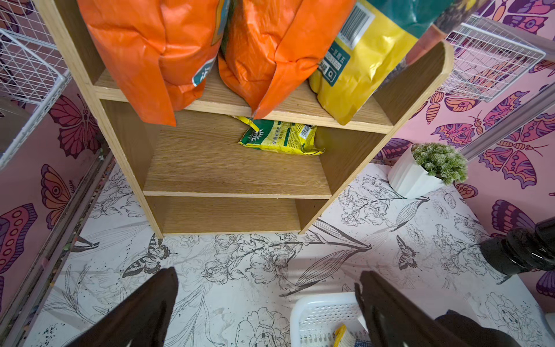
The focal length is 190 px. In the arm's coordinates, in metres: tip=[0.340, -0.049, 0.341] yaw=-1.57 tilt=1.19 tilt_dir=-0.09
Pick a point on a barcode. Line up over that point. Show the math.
Barcode: at (354, 22)
Where the gripper would land: (226, 329)
Error right in the image ≈ 0.057 m
Error up in the image ≈ 0.170 m
Image right, in the arm's axes = (cos(yaw), sin(yaw)) = (cos(-1.57), sin(-1.57)) = (0.001, -1.000)
Image up, in the arm's axes = (-sin(yaw), cos(yaw)) = (1.000, 0.001)
Move = error right × image right + error up × image up = 0.057 × (0.001, -1.000) + 0.170 × (1.000, 0.001) = (0.170, -0.057) m
Target = tip + move = (0.340, -0.049) + (0.170, -0.057) = (0.510, -0.106) m
Distance to move = √(0.170² + (-0.057)²) = 0.179 m
Lined up already (within 0.02 m)? 0.179 ≥ 0.02, so no
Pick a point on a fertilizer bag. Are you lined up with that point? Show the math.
Fertilizer bag: at (281, 141)
Where the gripper would land: (226, 329)
Error right in the image ≈ 0.049 m
Error up in the image ≈ 0.237 m
Image right, in the arm's axes = (cos(yaw), sin(yaw)) = (cos(-1.57), sin(-1.57)) = (0.001, -1.000)
Image up, in the arm's axes = (-sin(yaw), cos(yaw)) = (1.000, 0.001)
Move = error right × image right + error up × image up = 0.049 × (0.001, -1.000) + 0.237 × (1.000, 0.001) = (0.237, -0.049) m
Target = tip + move = (0.340, -0.049) + (0.237, -0.049) = (0.577, -0.098) m
Distance to move = √(0.237² + (-0.049)²) = 0.242 m
Lined up (within 0.02 m)? 0.242 ≥ 0.02, so no
